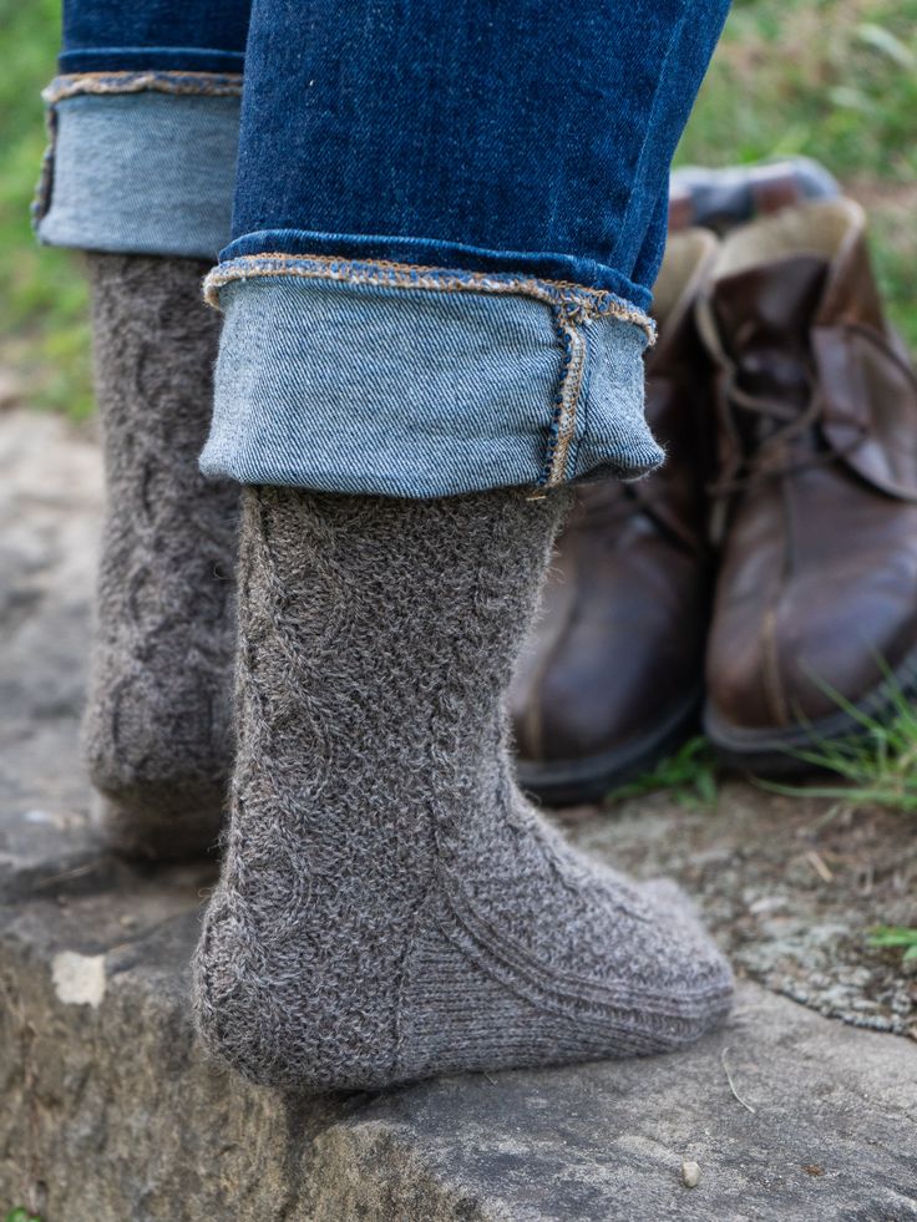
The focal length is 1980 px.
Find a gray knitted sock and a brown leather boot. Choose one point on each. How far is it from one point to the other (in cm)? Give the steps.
Gray knitted sock: at (158, 563), depth: about 86.8 cm
Brown leather boot: at (629, 583), depth: about 114.4 cm
Difference in the image plane: about 23.0 cm
Depth difference = 114.4 - 86.8 = 27.6 cm
Distance = sqrt(difference in the image plane^2 + depth difference^2) = sqrt(23.0^2 + 27.6^2) = 35.9 cm
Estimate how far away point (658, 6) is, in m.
0.638
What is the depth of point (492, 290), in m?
0.635
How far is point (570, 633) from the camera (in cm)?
112.8
